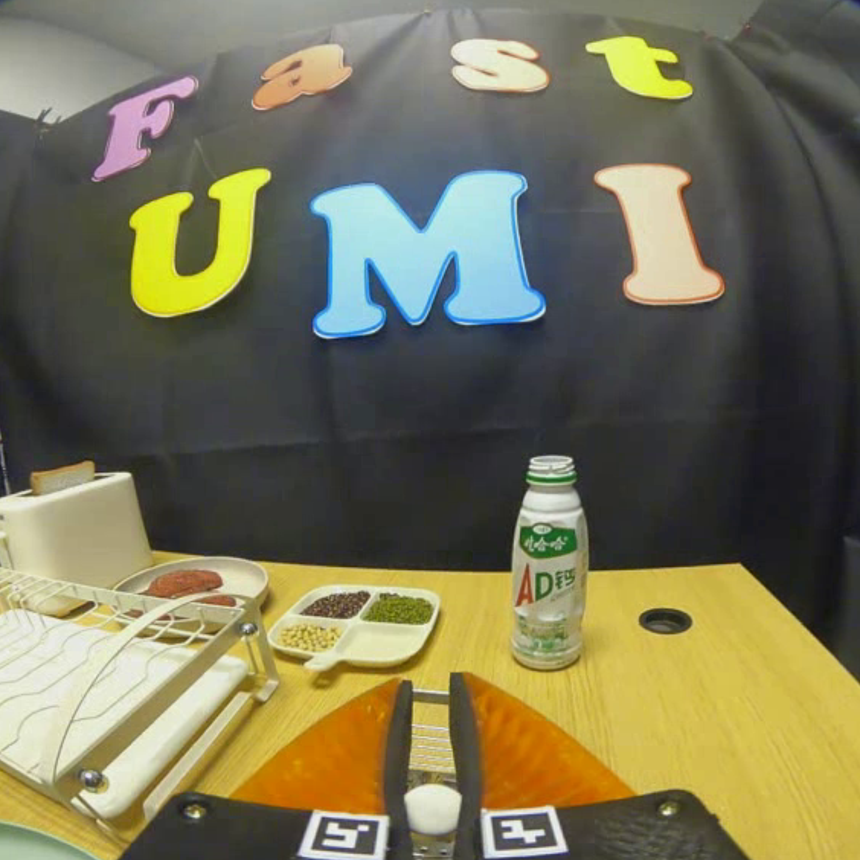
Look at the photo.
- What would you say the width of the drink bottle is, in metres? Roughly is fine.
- About 0.06 meters
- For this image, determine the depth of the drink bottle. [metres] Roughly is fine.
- About 0.37 meters
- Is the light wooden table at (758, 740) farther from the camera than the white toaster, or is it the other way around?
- The white toaster
